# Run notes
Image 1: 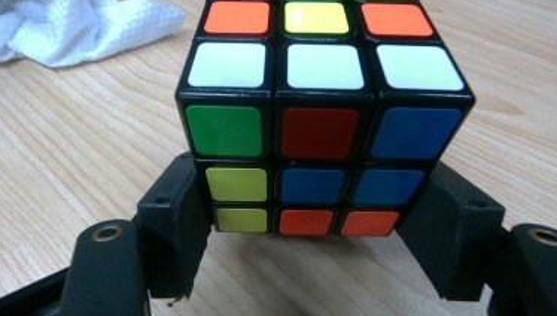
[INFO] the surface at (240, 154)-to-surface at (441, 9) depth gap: 14.7 centimetres.
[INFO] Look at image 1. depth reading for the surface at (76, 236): 12.2 centimetres.
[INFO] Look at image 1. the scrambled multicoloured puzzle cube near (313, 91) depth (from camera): 5.8 centimetres.
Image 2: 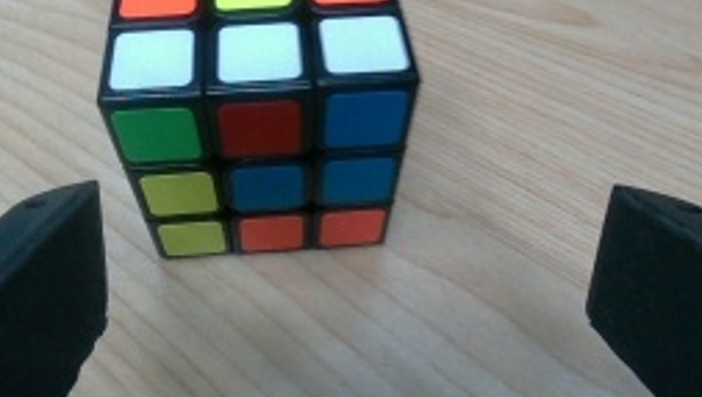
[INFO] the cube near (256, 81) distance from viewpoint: 10.0 centimetres.
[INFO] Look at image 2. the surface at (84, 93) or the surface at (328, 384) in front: The surface at (328, 384).
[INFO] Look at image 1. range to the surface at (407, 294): 11.1 centimetres.
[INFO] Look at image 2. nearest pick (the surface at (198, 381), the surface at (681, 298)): The surface at (681, 298).
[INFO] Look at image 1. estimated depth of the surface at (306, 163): 7.0 centimetres.
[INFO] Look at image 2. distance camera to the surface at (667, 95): 18.5 centimetres.
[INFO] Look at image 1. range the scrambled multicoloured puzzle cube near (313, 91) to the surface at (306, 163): 1.8 centimetres.
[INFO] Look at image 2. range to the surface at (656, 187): 16.6 centimetres.
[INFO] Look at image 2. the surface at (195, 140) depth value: 10.8 centimetres.
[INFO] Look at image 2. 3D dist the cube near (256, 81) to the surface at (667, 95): 13.7 centimetres.
